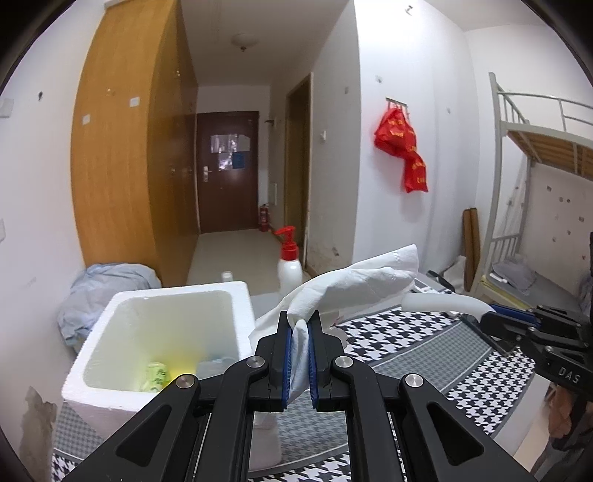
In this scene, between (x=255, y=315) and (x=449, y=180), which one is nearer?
(x=255, y=315)

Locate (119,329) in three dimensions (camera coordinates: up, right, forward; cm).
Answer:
(-8.0, -20.1, 18.8)

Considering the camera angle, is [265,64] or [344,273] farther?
[265,64]

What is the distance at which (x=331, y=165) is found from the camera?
5.395 feet

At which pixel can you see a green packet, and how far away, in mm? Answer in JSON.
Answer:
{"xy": [158, 376], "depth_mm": 227}

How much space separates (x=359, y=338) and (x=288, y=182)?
256.5 centimetres

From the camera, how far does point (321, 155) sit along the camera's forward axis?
1.778 metres

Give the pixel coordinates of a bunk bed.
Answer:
(537, 155)

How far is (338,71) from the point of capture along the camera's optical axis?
1277 millimetres

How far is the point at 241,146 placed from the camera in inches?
131.75

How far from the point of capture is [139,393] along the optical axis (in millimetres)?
107

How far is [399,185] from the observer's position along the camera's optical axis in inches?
57.09

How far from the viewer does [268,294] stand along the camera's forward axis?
0.538 m

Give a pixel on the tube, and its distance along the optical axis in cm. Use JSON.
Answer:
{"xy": [441, 302], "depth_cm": 15.0}

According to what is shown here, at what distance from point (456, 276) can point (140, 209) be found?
2562mm

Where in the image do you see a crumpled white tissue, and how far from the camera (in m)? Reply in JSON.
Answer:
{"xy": [356, 284], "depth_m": 0.118}

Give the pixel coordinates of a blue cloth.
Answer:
(100,293)

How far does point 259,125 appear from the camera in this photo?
329.4 centimetres

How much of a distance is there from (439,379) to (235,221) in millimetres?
3810

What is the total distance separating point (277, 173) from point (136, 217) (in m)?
2.360

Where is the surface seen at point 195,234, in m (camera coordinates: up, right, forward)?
(0.335, -1.495, 3.062)

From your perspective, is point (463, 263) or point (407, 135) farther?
point (463, 263)

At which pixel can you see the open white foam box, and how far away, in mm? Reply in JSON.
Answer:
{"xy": [241, 297], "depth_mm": 239}
